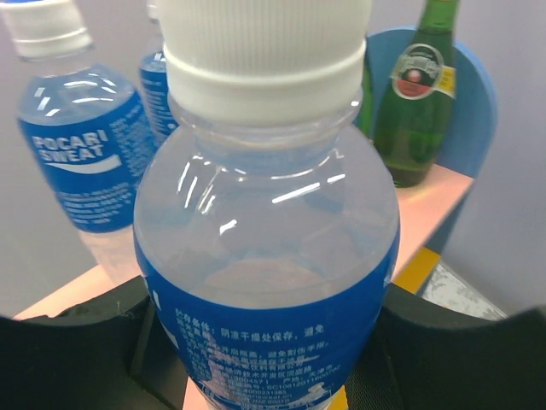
- Depth of the spot at column 194, row 364 from the viewer, in inches? A rough figure will do. Answer in a sentence.
- It's about 3 inches away.
- Depth of the spot at column 421, row 327 from the viewer, in inches? A rough figure will do. Answer in a sentence.
- It's about 2 inches away.
- Depth of the spot at column 67, row 207 from the viewer, in inches? A rough figure will do. Answer in a sentence.
- It's about 7 inches away.
- Depth of the spot at column 348, row 30 from the viewer, in inches? A rough figure will do. Answer in a sentence.
- It's about 2 inches away.
- Depth of the spot at column 438, row 203 from the viewer, in inches? A rough figure will do. Answer in a sentence.
- It's about 13 inches away.
- Depth of the spot at column 422, row 225 from the viewer, in inches? A rough figure will do. Answer in a sentence.
- It's about 12 inches away.
